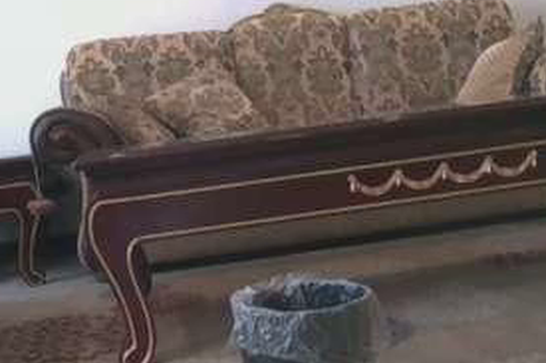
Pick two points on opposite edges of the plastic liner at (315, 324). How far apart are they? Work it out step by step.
Actual span ≈ 22.6 cm
Edges: (233, 316), (383, 331)
Span in pixels = √((383 - 233)² + (331 - 316)²) = 151 px
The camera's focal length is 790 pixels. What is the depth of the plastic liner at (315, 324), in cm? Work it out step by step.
Depth = focal length · actual span / span in pixels = 790 · 22.6 / 151 = 118.2 cm
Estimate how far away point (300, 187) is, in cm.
179.4
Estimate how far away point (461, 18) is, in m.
3.502
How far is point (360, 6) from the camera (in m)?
3.764
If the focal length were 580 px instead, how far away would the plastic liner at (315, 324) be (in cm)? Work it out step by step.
Depth = focal length · actual span / span in pixels = 580 · 22.6 / 151 = 86.8 cm
